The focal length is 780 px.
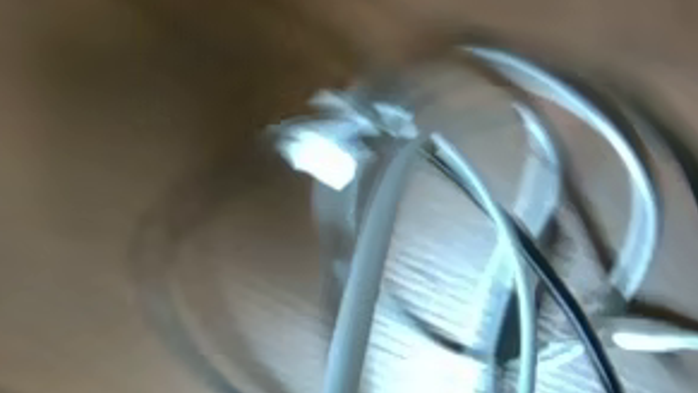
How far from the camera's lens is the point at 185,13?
0.860 ft

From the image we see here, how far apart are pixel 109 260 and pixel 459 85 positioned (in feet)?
0.516

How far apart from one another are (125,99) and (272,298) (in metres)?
0.091

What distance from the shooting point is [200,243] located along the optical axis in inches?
11.04

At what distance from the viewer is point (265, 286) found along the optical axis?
27.2cm

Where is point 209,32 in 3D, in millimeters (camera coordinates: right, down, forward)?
(-47, -54, 259)

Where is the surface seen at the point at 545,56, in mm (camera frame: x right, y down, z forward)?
(52, -37, 216)

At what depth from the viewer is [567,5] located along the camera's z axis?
21.1 centimetres

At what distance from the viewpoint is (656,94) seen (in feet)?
0.676

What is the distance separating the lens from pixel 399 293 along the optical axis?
0.819 ft

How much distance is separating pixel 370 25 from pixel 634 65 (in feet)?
0.242

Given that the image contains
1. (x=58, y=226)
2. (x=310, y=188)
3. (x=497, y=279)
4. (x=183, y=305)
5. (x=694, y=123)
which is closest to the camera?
(x=694, y=123)

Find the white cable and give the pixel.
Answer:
[339, 336]

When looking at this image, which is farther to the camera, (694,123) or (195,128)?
(195,128)

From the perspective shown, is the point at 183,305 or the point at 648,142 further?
the point at 183,305

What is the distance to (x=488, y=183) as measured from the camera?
0.230m

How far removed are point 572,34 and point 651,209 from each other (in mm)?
50

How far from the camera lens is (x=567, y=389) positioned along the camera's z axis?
0.232 metres
